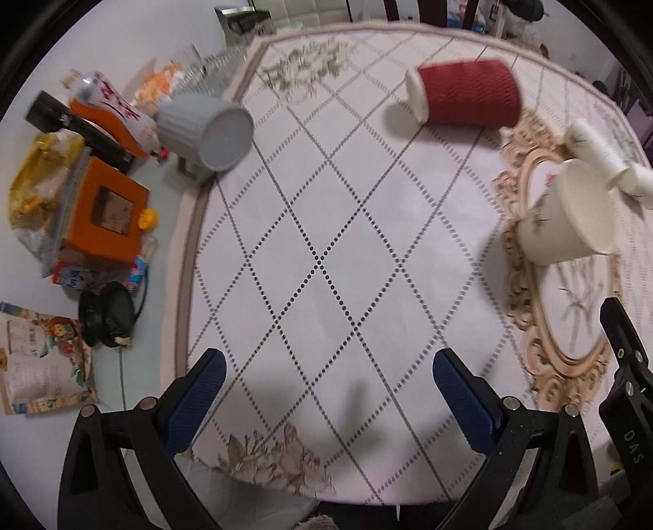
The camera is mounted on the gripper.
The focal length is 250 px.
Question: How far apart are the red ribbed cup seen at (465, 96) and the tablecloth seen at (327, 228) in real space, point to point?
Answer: approx. 18.4 cm

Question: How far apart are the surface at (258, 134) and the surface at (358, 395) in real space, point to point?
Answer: approx. 29.0 cm

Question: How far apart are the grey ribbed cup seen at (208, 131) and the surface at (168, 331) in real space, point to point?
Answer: approx. 20.9 cm

